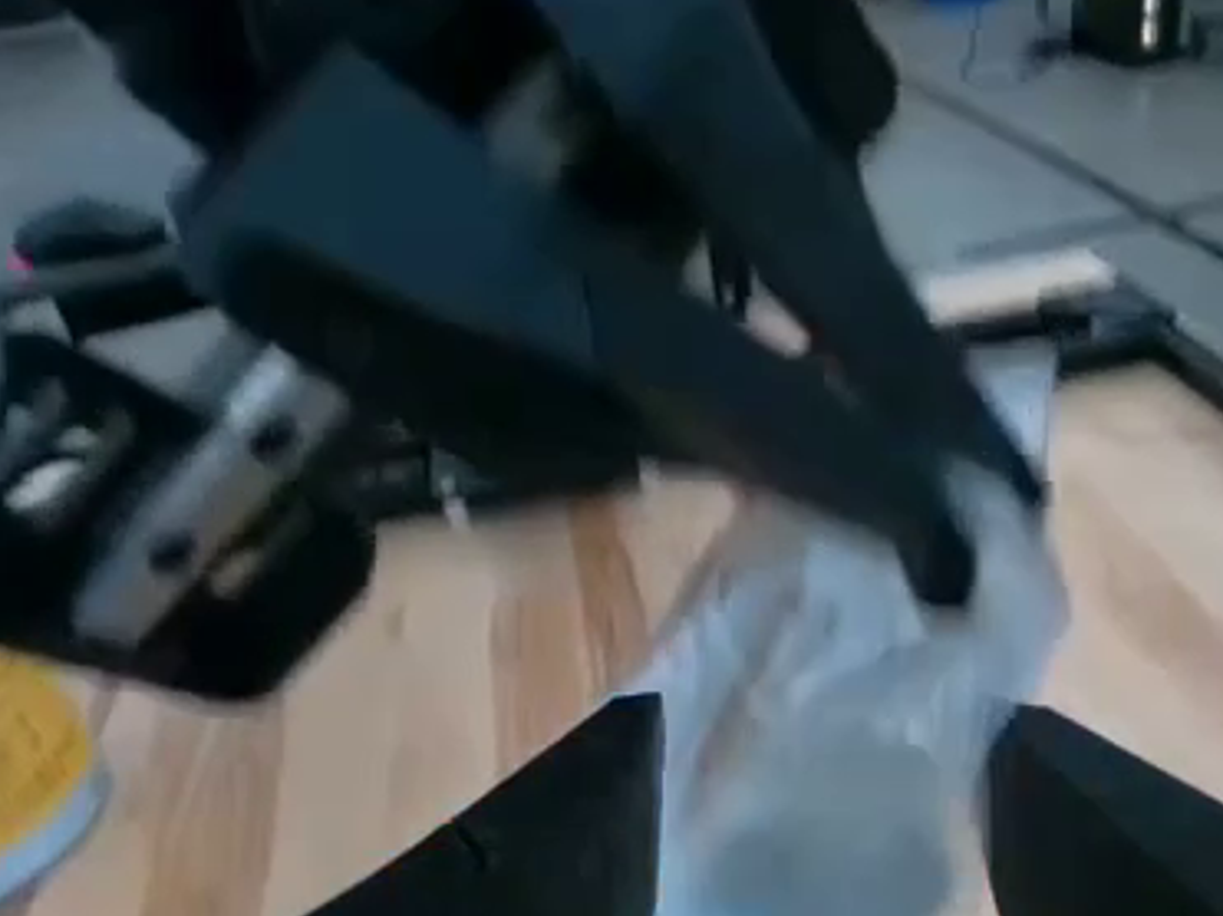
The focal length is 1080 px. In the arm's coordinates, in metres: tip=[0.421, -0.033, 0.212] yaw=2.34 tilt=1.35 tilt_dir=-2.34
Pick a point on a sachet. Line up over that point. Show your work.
Sachet: pixel (825, 762)
Spot straight below the gripper: (822, 732)
Gap right in the image: about 0.000 m
Gap up in the image: about -0.003 m
Image right, in the arm's axes = (cos(yaw), sin(yaw)) = (cos(2.34), sin(2.34)) = (-0.696, 0.718)
Image up, in the arm's axes = (-sin(yaw), cos(yaw)) = (-0.718, -0.696)
Move = gap right * image right + gap up * image up = 0.000 * (-0.696, 0.718) + (-0.003) * (-0.718, -0.696) = (0.002, 0.002) m
Goal = tip + move = (0.421, -0.033) + (0.002, 0.002) = (0.423, -0.031) m
Length of the move = sqrt(0.002^2 + 0.002^2) = 0.003 m
Lined up already (within 0.02 m)? 0.003 < 0.02, so yes
